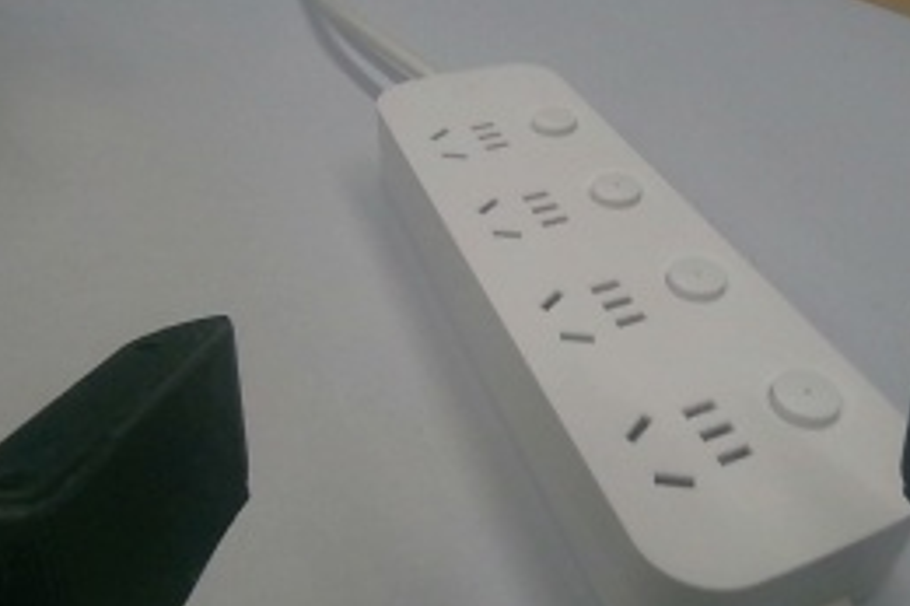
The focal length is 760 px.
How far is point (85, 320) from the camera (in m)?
0.221
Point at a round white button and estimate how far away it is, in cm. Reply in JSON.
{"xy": [806, 397], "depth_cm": 15.9}
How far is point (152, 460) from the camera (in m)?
0.070
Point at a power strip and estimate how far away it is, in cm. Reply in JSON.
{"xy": [708, 432], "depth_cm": 15.3}
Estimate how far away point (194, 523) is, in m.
0.078
